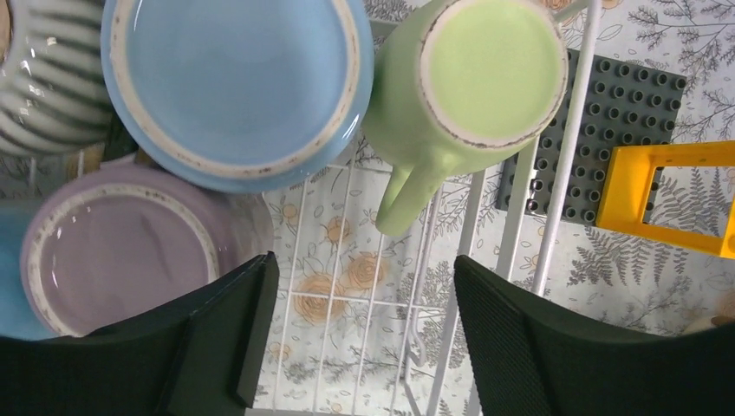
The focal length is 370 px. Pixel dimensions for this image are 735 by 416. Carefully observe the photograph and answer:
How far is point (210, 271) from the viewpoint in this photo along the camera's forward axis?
0.146 metres

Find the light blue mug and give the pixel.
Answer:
(234, 79)

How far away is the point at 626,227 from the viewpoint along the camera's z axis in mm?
273

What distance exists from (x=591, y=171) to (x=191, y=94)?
283 mm

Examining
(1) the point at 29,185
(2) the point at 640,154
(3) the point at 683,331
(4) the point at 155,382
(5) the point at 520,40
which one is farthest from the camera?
(3) the point at 683,331

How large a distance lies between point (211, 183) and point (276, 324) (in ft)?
0.565

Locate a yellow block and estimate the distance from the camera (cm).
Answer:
[667, 195], 30.7 cm

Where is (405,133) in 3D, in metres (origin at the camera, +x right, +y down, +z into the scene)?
(0.014, -0.031, 0.146)

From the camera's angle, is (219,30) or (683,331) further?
(683,331)

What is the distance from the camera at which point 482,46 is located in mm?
130

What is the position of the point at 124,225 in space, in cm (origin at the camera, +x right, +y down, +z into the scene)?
(-9.3, 0.5, 14.0)

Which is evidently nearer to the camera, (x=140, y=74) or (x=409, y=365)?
(x=140, y=74)

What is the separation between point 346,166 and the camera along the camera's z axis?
0.911 feet

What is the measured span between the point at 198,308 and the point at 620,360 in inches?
3.31

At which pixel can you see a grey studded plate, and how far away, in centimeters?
[607,130], 28.4 centimeters

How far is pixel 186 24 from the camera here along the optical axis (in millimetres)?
134

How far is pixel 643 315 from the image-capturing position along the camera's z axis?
1.047 feet

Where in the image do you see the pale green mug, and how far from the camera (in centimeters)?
(485,74), 13.1 centimeters

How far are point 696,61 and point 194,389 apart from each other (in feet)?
1.318

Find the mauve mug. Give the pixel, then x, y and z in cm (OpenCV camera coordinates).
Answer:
(117, 247), at (-9.6, 1.4, 14.1)

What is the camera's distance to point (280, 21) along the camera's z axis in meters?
0.136

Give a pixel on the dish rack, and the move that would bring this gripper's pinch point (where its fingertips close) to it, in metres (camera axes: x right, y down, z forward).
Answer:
[574,121], offset (0.081, -0.053, -0.007)

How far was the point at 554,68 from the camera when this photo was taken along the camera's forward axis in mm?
134
